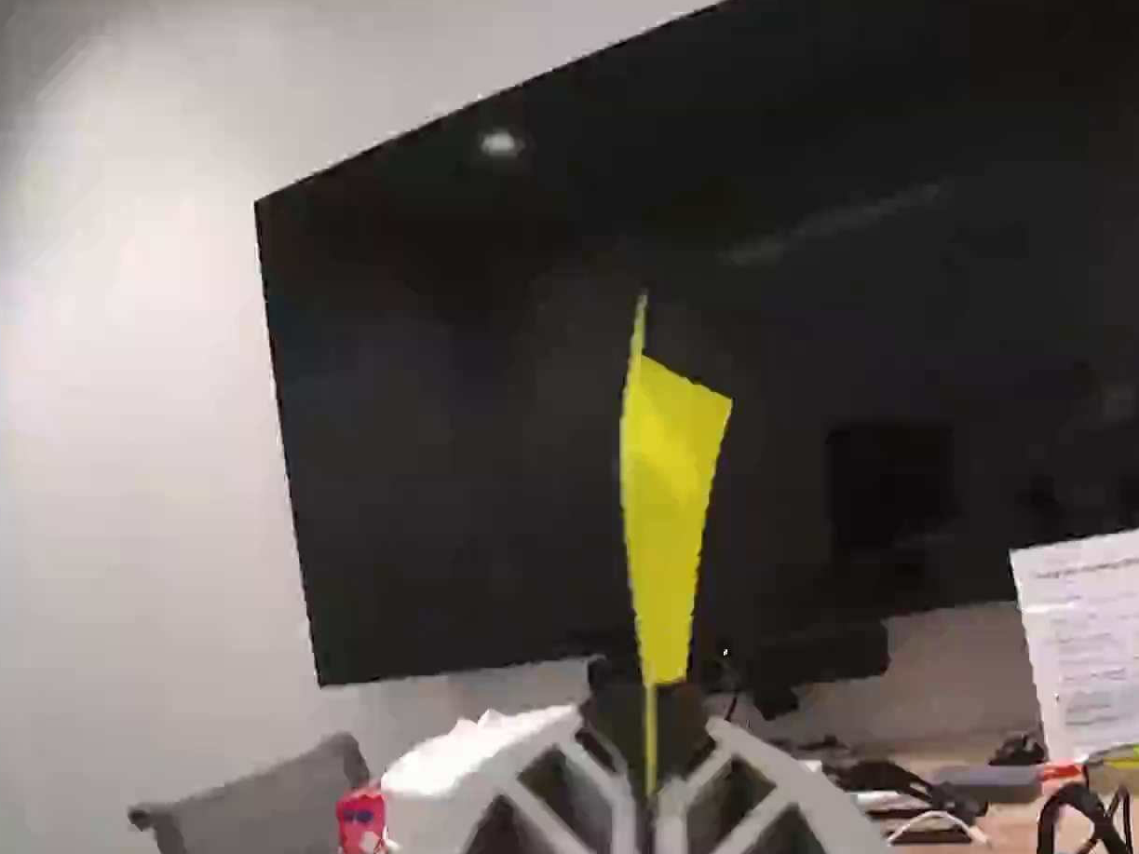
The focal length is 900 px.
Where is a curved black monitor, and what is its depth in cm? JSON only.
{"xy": [942, 195], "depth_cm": 122.3}
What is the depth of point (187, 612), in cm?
196.5
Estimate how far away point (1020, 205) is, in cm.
118.1
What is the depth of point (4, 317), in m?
2.288
